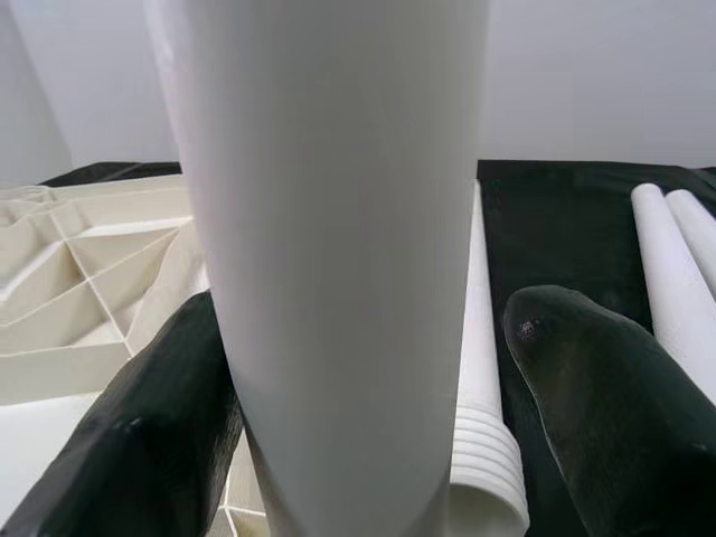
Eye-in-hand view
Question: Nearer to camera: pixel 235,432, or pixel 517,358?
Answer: Pixel 235,432

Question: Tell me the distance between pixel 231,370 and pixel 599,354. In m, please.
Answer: 0.056 metres

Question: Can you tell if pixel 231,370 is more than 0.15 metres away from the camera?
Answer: No

